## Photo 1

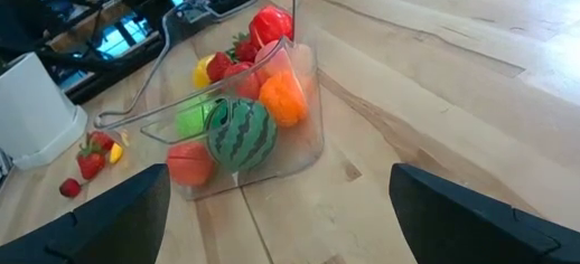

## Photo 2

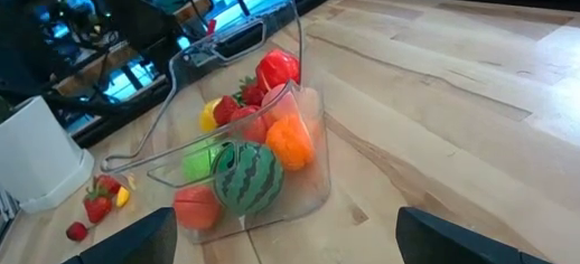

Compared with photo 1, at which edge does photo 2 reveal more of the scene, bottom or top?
top
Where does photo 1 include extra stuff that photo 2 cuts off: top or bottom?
bottom
